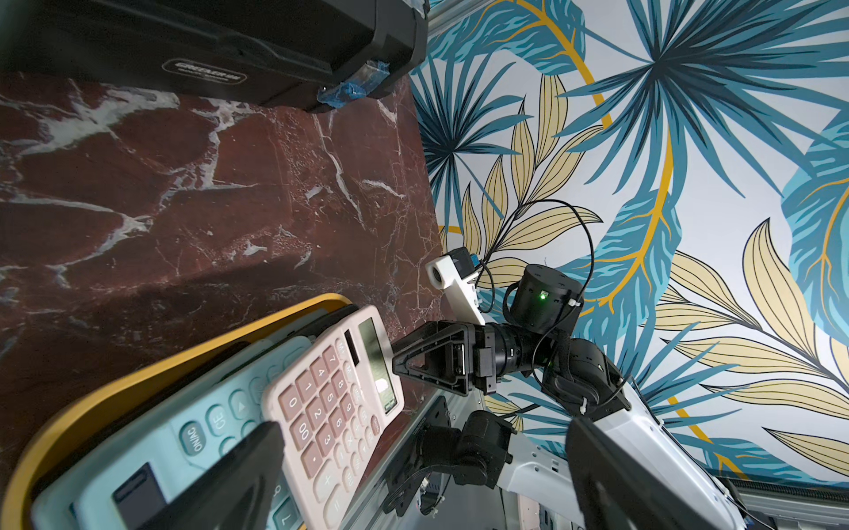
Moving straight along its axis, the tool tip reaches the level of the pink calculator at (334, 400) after 0.104 meters.
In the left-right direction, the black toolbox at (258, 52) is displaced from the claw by 0.121 meters left.
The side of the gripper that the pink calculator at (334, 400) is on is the left.
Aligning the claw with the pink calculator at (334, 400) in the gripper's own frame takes 0.072 meters left and 0.111 meters down.
